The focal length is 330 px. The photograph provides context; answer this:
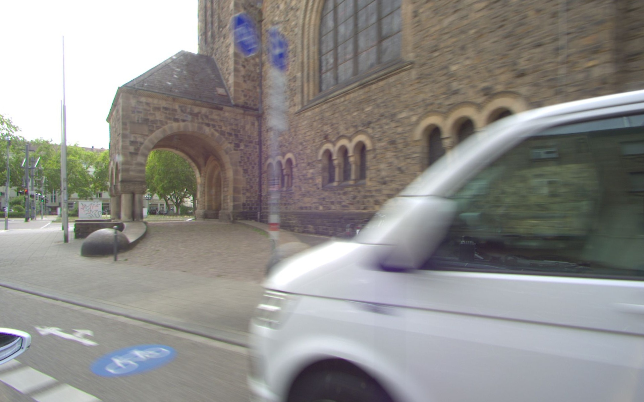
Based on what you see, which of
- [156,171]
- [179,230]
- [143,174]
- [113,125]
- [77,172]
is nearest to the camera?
[179,230]

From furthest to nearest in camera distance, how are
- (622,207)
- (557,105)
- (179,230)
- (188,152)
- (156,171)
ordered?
(156,171), (188,152), (179,230), (622,207), (557,105)

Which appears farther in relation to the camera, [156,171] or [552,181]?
[156,171]

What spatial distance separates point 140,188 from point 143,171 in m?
0.79

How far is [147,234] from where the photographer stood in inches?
518

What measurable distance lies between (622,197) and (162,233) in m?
14.2

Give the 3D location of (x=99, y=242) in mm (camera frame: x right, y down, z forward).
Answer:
(-6667, 999, 9830)

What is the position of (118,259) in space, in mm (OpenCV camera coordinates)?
(-5638, 1401, 9103)

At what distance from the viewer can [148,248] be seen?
10.8m

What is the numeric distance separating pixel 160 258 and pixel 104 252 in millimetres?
1945

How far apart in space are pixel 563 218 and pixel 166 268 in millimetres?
8368

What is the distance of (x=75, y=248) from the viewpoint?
1112 centimetres

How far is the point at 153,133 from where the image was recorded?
16156 millimetres

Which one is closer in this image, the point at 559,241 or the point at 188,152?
the point at 559,241

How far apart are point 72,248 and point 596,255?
1357cm

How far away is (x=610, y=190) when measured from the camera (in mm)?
2338

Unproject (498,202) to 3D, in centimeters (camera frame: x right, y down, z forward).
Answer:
(73, -2, 136)

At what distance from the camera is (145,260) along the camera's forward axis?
352 inches

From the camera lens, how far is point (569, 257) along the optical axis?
250cm

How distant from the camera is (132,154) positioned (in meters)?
15.6

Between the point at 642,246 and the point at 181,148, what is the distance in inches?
948

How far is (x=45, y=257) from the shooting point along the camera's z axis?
30.8 feet

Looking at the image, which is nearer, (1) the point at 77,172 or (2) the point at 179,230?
(2) the point at 179,230
